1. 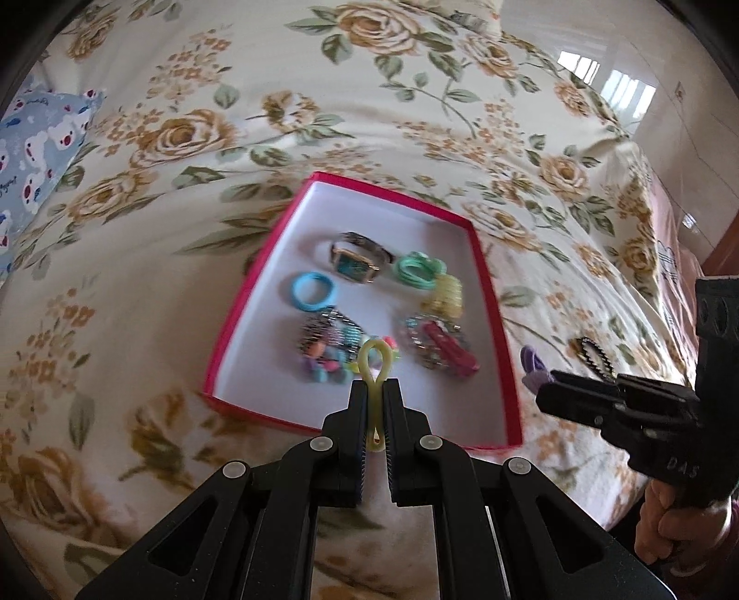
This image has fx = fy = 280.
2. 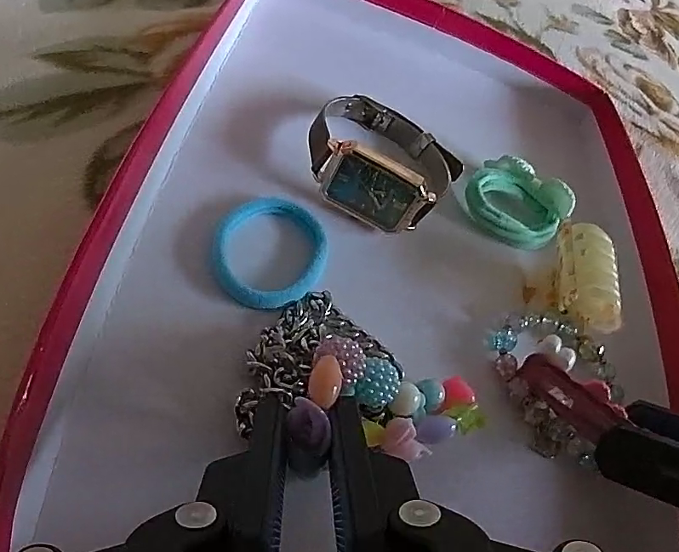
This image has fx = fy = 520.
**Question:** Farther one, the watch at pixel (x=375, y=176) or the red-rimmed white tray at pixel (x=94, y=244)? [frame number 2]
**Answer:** watch

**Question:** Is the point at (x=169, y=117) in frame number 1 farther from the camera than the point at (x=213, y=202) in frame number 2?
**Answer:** Yes

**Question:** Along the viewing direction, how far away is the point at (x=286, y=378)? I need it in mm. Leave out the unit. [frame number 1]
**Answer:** 187

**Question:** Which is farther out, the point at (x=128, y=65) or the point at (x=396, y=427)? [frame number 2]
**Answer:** point at (x=128, y=65)

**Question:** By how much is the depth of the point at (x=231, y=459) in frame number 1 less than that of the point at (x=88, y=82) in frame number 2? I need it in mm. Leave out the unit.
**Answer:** 35

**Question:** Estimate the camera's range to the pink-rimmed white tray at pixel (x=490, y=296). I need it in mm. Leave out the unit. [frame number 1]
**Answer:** 274

